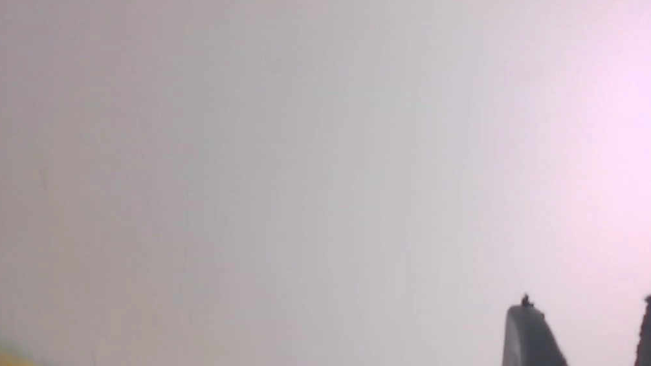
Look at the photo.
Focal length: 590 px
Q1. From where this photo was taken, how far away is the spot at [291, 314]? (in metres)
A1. 0.599 m.

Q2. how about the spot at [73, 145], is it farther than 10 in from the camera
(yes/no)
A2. Yes.

